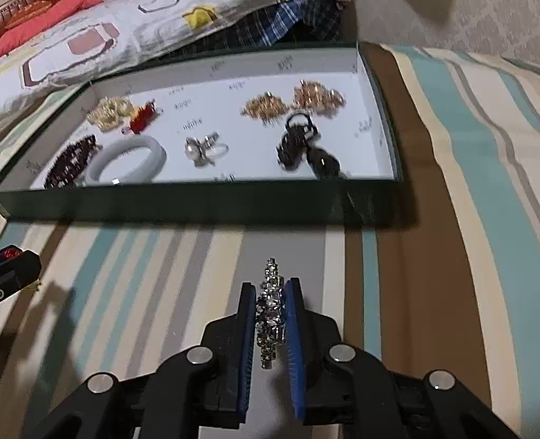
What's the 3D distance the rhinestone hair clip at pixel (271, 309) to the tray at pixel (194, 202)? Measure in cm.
8.4
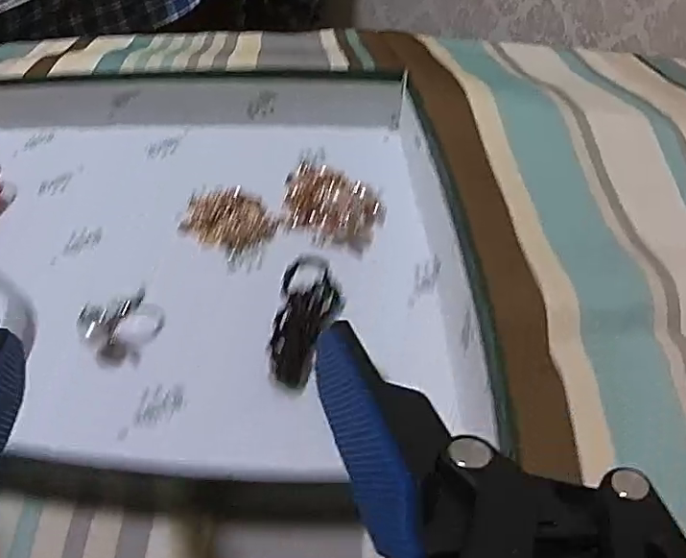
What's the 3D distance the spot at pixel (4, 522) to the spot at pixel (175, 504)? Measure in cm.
5.6
